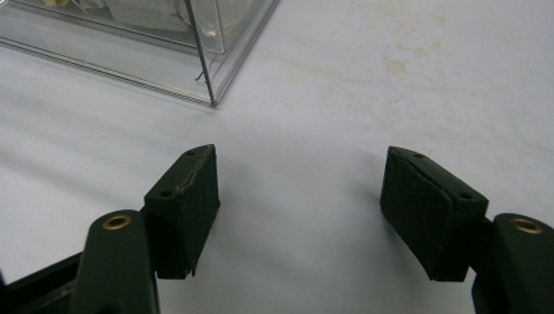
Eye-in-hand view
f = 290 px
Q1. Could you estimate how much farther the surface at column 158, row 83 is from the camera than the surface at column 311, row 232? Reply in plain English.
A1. The surface at column 158, row 83 sits 3 cm further back.

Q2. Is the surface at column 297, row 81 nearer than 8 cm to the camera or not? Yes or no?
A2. no

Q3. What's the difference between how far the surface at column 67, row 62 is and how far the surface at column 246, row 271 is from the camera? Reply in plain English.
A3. It's 5 cm deeper.

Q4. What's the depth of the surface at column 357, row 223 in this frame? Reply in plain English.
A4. About 11 cm.

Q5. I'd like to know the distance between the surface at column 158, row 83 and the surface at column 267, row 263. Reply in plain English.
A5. It's about 10 cm.

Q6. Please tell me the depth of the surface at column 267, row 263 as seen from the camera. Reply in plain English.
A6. 10 cm, roughly.

